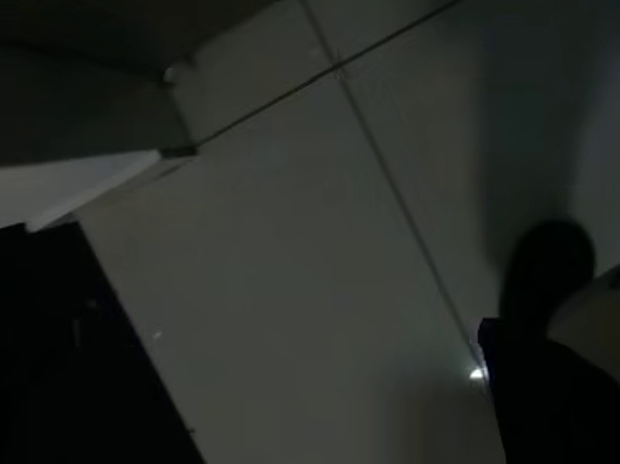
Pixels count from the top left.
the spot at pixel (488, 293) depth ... 25 in
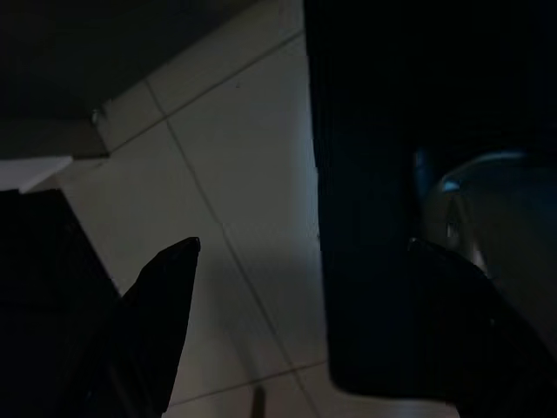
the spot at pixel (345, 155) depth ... 24 in
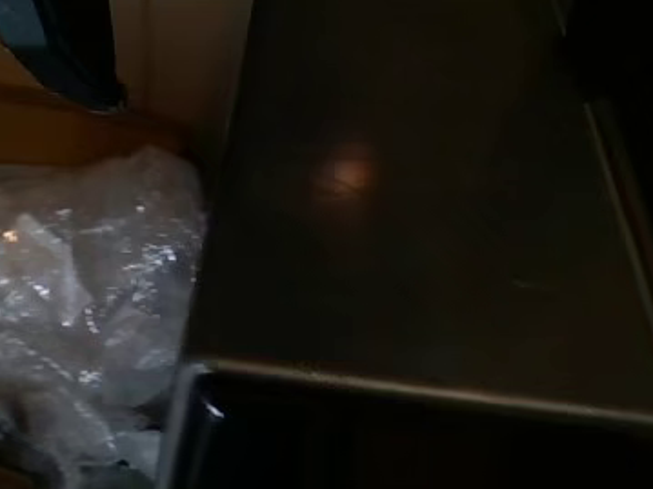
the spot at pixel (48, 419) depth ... 36 in
